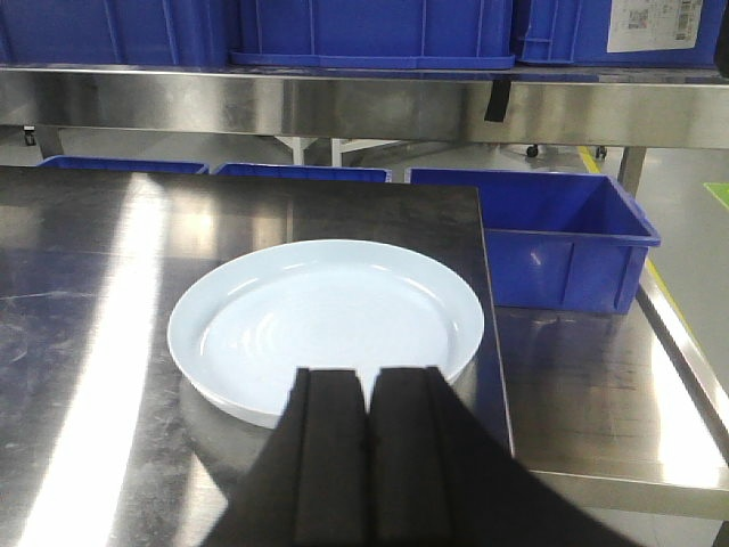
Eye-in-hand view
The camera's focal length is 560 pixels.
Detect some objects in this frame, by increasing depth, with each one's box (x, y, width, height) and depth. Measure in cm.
white oval plate: [167, 239, 317, 188], 34.2 cm
blue plastic bin: [0, 0, 239, 66], 62.0 cm
blue plastic bin: [511, 0, 215, 67], 68.4 cm
blue plastic bin: [231, 0, 283, 68], 70.1 cm
blue plastic bin: [408, 169, 252, 144], 102.2 cm

